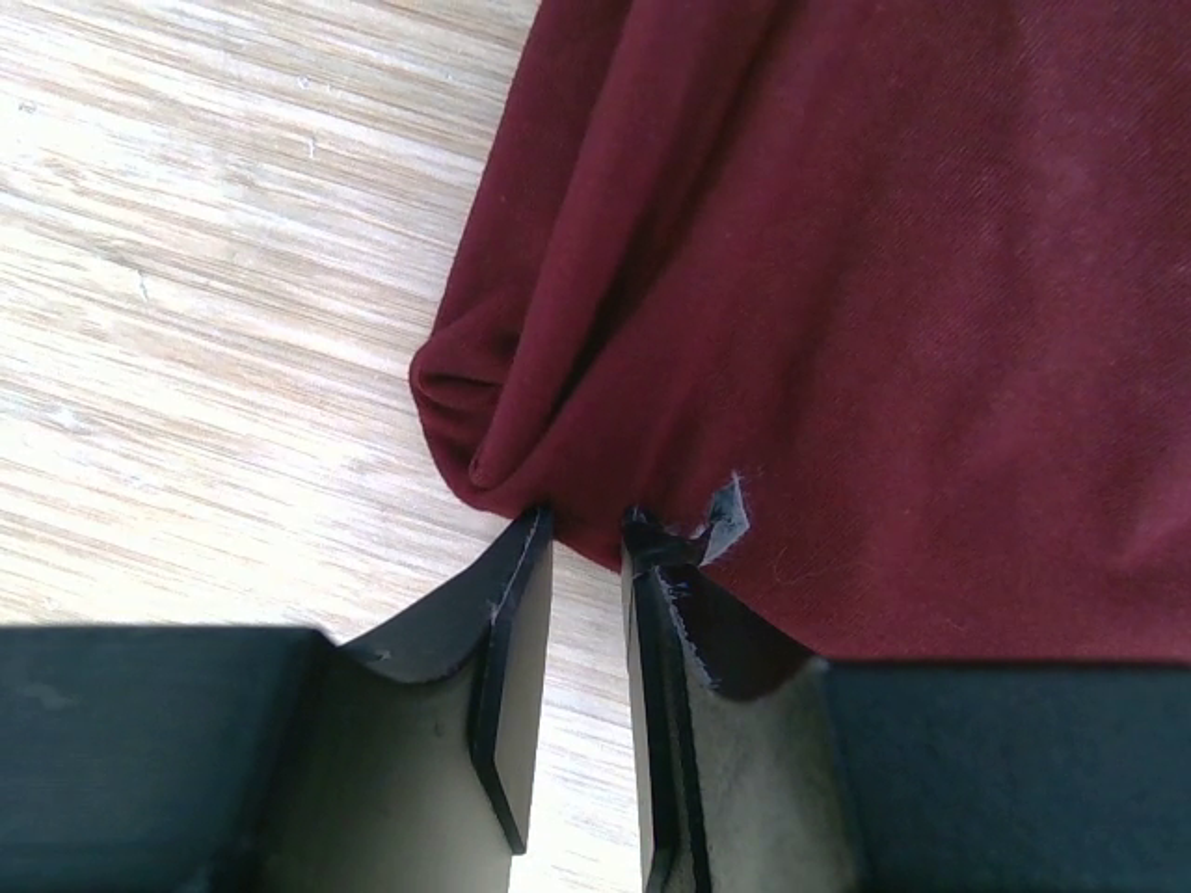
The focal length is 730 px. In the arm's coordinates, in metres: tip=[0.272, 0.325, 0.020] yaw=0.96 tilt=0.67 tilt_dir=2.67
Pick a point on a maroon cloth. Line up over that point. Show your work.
Maroon cloth: at (845, 252)
Spot straight below the gripper: (587, 527)
Gap right in the picture ≈ 0.049 m
Gap up in the picture ≈ 0.055 m
Picture right, in the arm's axes = (cos(yaw), sin(yaw)) = (cos(0.96), sin(0.96)) = (0.574, 0.819)
Picture up, in the arm's axes = (-sin(yaw), cos(yaw)) = (-0.819, 0.574)
Move = gap right × picture right + gap up × picture up = 0.049 × (0.574, 0.819) + 0.055 × (-0.819, 0.574) = (-0.017, 0.072) m
Target = tip + move = (0.272, 0.325) + (-0.017, 0.072) = (0.255, 0.397) m
Distance to move = √((-0.017)² + 0.072²) = 0.074 m
Already lined up (within 0.02 m)? 0.074 ≥ 0.02, so no
